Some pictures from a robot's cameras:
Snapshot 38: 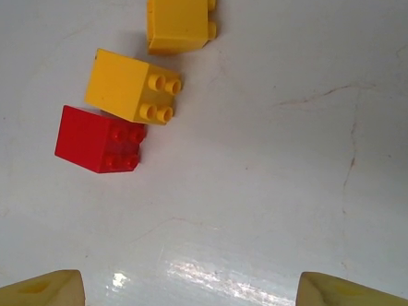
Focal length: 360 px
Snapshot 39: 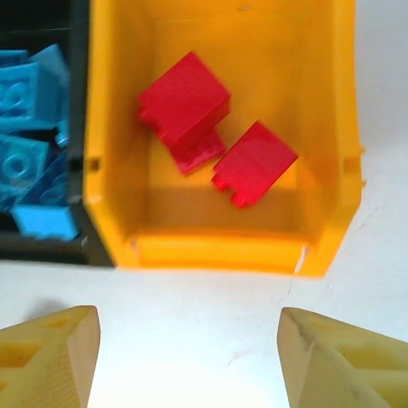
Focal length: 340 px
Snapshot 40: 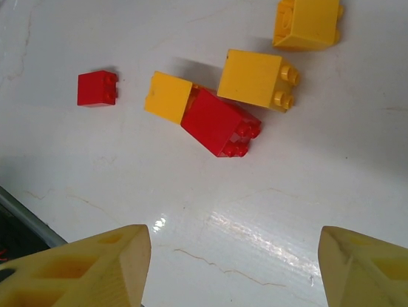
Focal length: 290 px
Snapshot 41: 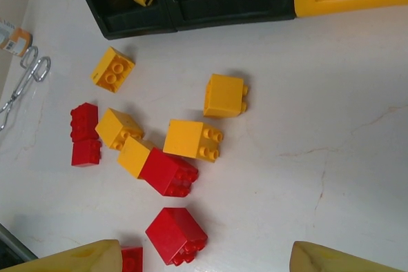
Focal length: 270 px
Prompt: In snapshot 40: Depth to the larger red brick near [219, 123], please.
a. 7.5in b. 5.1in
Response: a

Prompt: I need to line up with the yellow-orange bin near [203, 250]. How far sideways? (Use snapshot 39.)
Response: Right by 0.3in

